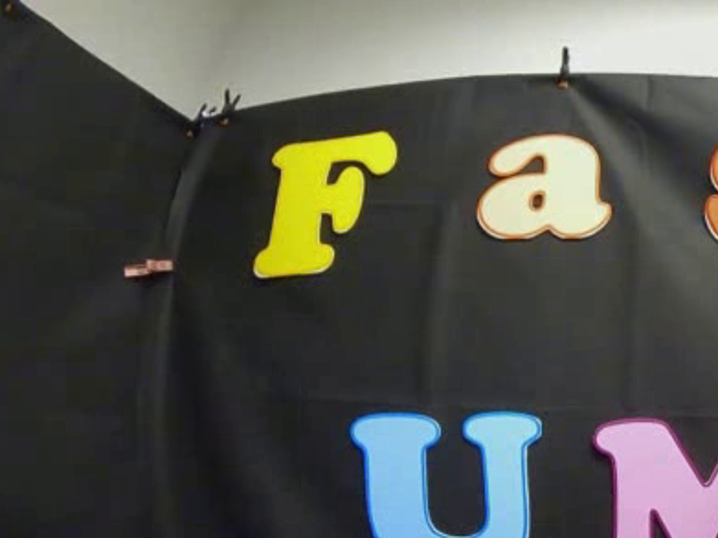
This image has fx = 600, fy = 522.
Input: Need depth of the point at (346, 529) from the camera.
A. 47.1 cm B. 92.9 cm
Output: B
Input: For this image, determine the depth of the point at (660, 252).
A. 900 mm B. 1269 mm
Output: A
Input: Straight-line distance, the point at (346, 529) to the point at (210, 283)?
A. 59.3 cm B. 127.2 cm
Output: A
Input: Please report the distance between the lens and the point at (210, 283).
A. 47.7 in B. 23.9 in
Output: A
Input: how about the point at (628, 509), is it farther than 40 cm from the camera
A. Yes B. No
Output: A
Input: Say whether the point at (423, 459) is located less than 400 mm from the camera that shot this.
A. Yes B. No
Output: B
